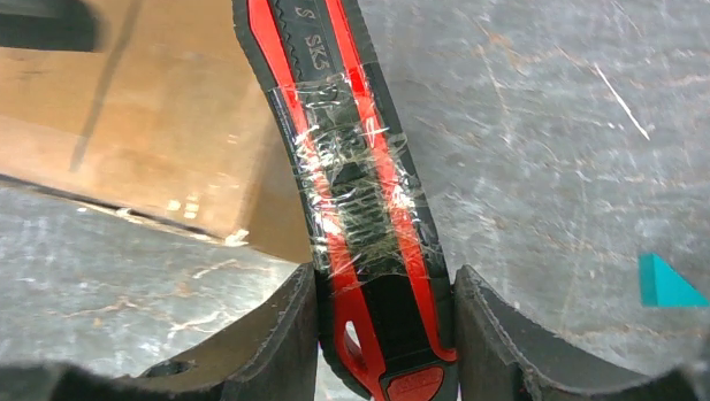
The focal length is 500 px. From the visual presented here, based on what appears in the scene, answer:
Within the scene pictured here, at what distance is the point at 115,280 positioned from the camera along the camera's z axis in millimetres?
388

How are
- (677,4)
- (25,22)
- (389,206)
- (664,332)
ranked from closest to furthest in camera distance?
1. (389,206)
2. (25,22)
3. (664,332)
4. (677,4)

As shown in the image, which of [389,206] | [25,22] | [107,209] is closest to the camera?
[389,206]

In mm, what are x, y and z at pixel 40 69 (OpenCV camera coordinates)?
(-146, -61, 245)

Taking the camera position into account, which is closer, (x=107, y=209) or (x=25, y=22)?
(x=25, y=22)

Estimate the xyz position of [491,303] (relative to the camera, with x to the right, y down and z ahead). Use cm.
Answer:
(3.1, 2.3, 10.8)

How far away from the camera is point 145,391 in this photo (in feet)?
0.144

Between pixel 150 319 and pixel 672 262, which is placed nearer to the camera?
pixel 672 262

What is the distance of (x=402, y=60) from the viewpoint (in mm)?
393

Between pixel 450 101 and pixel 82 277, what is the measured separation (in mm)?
311

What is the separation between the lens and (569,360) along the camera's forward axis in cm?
7.6

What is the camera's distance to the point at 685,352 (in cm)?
31.6

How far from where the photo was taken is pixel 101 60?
0.791 ft

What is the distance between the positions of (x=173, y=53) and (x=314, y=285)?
156mm

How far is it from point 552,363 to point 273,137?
0.557ft

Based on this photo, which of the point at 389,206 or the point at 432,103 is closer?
the point at 389,206

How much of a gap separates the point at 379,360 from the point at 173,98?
0.158m

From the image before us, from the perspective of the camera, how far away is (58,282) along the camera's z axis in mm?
394

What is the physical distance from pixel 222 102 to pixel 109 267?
228mm

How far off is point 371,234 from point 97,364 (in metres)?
0.330

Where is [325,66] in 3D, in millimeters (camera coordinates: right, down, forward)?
(-7, -35, 133)

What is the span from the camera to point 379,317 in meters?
0.134

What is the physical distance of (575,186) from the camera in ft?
1.153
